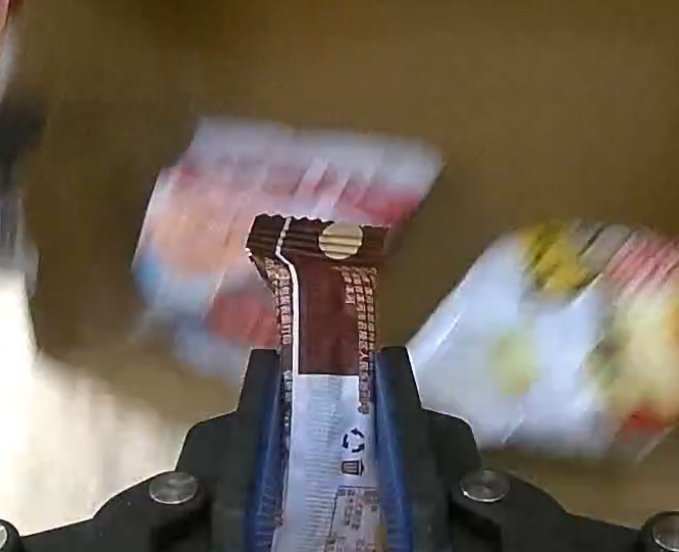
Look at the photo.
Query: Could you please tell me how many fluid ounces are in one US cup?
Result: Eight fluid ounces
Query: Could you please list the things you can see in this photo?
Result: A brown and white wrapped bar, a black and blue gripper, and two blurry, colourful packages on a brown surface are in view.
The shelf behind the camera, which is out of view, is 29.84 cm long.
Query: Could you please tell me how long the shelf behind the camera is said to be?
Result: The shelf behind the camera is said to be 29.84 cm long.
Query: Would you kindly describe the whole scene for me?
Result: A black gripper with blue inner pads is holding a slim wrapped bar upright in the foreground. Behind it, two colourful packages appear blurred against a brown surface. A pale, bright area can be seen at the lower left.
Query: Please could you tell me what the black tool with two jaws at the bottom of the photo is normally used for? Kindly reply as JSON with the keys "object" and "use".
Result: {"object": "gripper", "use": "grasping and holding items"}
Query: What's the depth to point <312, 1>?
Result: ~24.0 cm
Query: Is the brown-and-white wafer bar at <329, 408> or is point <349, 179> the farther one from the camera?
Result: point <349, 179>
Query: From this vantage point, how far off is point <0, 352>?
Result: ~40.0 cm
